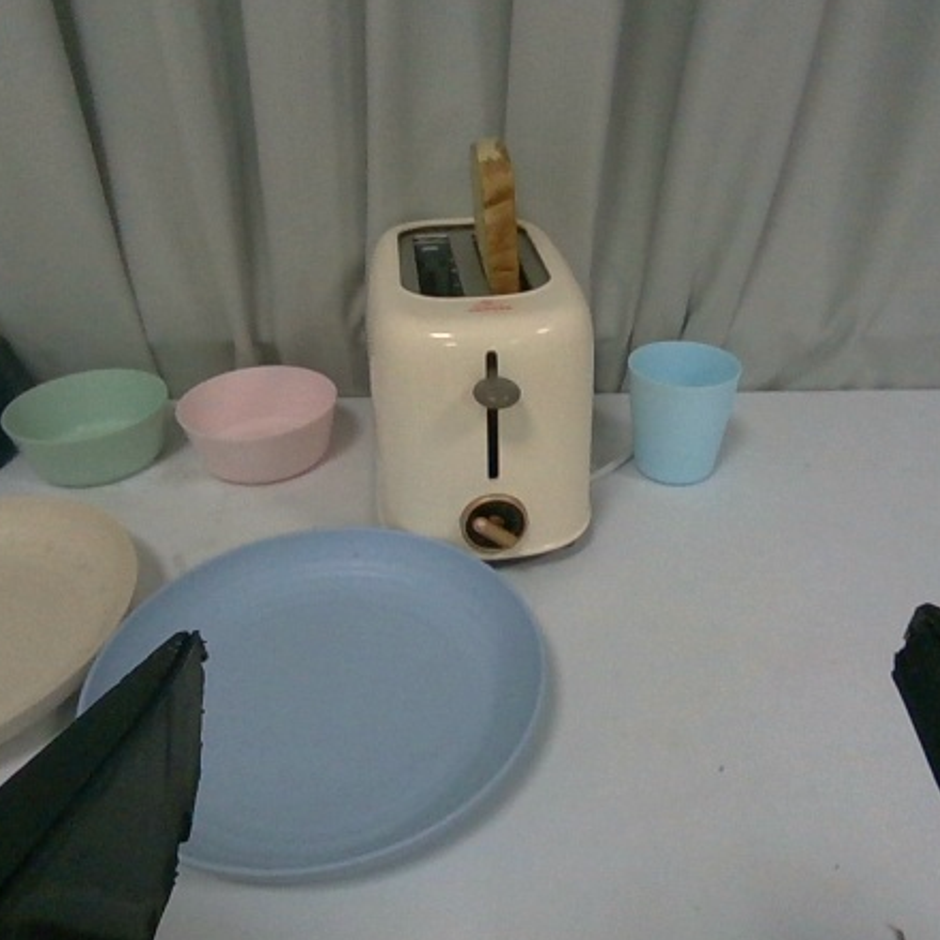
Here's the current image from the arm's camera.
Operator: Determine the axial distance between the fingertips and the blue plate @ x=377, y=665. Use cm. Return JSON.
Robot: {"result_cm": 26.1}
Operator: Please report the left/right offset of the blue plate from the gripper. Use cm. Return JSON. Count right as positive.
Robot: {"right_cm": -4.7}
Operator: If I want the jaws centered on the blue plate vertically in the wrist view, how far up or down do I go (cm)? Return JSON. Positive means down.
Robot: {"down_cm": 26.1}
